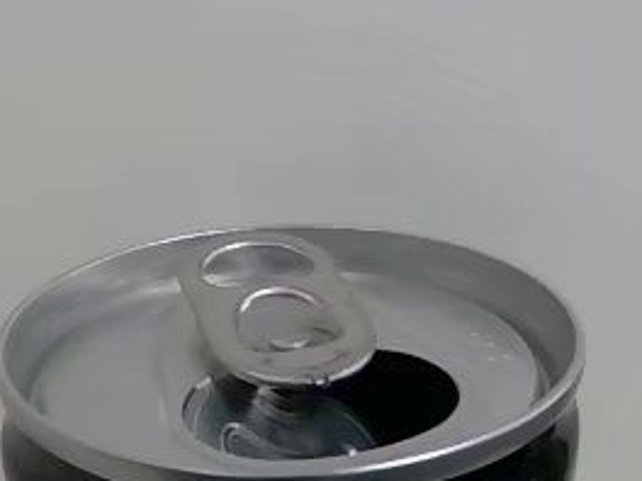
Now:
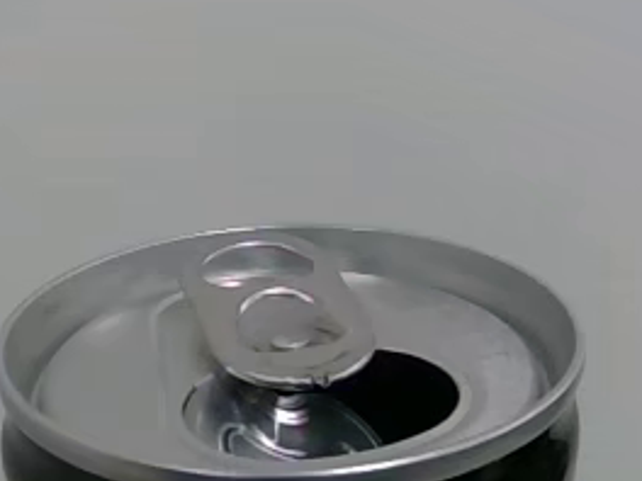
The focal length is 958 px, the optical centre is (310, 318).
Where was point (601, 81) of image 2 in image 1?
[513, 126]
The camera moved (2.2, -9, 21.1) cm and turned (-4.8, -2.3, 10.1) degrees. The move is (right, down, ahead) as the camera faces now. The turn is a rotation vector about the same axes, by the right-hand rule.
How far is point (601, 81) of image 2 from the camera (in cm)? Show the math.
Same point in image 1: (513, 126)
Lens distortion: small
Corrected for the turn = (513, 126) rotated by (4.8, 2.3, -10.1) degrees = (513, 2)
Disparity in x = 513 - 601 = -88 px
Pixels from centre = 513 - 310 = 203 px
Depth = (focal length * move right - pixels from centre * move ahead) / disparity = (958 * 2.2 - 203 * 21.1) / (-88) = (2107.6 - 4283.3) / (-88) = -2175.7 / (-88) = 24.7 cm
